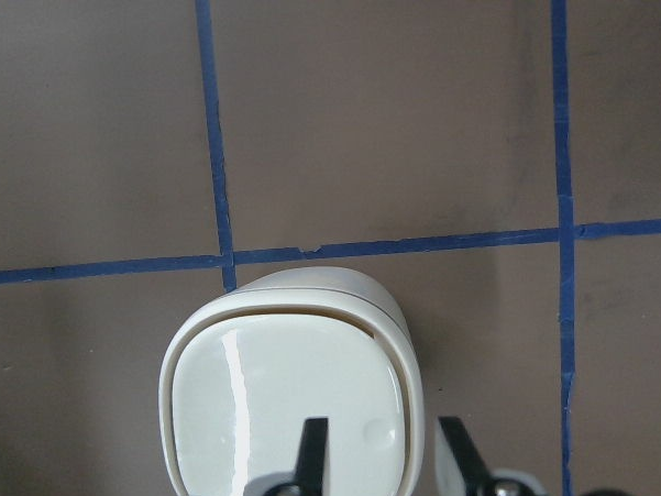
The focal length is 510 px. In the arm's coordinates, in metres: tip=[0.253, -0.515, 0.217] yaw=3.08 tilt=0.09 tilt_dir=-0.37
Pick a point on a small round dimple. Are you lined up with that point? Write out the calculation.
Small round dimple: pixel (379, 433)
Where the gripper would land: (386, 379)
Error right in the image ≈ -0.002 m
Error up in the image ≈ -0.026 m
Image right, in the arm's axes = (cos(yaw), sin(yaw)) = (cos(3.08), sin(3.08)) = (-0.998, 0.062)
Image up, in the arm's axes = (-sin(yaw), cos(yaw)) = (-0.062, -0.998)
Move = error right × image right + error up × image up = -0.002 × (-0.998, 0.062) + (-0.026) × (-0.062, -0.998) = (0.004, 0.026) m
Target = tip + move = (0.253, -0.515) + (0.004, 0.026) = (0.257, -0.489) m
Distance to move = √(0.004² + 0.026²) = 0.026 m
Lined up (within 0.02 m)? 0.026 ≥ 0.02, so no
